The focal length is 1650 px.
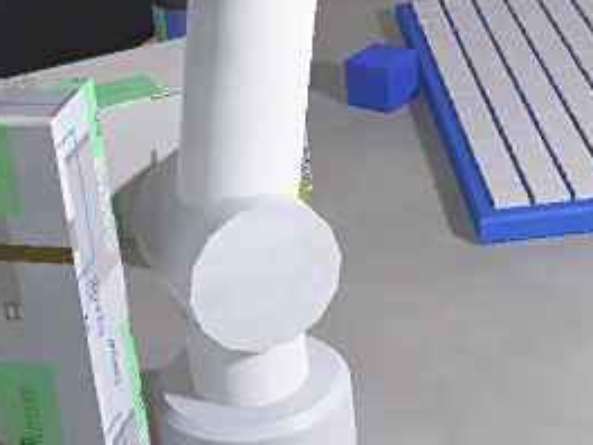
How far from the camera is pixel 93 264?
0.558 meters

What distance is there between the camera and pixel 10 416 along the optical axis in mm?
581

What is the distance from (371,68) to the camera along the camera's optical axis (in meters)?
0.917

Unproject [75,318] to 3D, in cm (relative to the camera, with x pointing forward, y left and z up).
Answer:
(55.3, 7.4, -3.2)

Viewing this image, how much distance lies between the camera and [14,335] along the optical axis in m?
0.564

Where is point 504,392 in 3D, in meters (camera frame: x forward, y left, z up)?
(0.674, -0.083, -0.068)

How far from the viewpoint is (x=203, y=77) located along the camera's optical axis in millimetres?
568

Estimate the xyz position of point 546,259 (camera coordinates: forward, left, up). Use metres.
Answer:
(0.765, -0.114, -0.017)

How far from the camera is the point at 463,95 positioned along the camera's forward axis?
0.896m

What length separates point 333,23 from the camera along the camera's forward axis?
3.477ft

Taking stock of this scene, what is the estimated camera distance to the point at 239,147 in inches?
22.53

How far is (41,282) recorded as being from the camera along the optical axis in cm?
55.0
